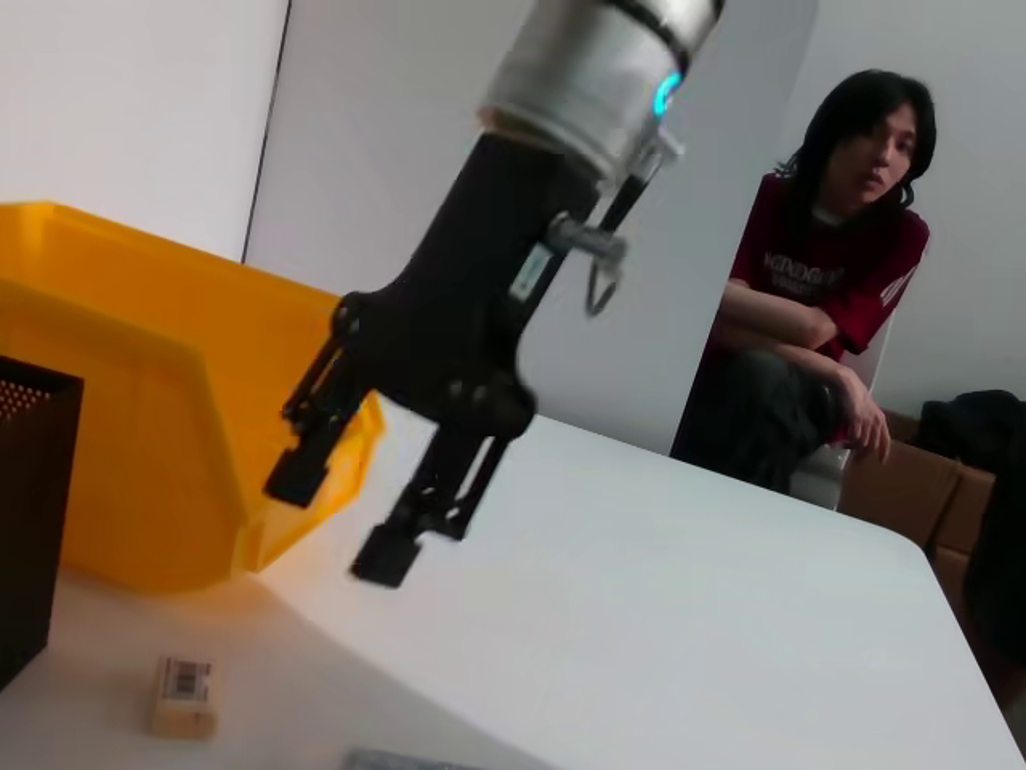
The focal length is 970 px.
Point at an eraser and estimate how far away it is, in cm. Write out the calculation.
Location: (186, 698)
Endpoints: (182, 739), (191, 659)
Size in pixels = sqrt((191 - 182)**2 + (739 - 659)**2) = 81 px
Real size ~ 3.0 cm
Distance = focal length * real size / size in pixels = 970 * 3.0 / 81 = 35.9 cm
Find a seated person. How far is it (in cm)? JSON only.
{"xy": [819, 307], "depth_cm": 177.2}
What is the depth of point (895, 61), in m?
2.649
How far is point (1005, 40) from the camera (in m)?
2.580
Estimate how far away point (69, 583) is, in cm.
42.1
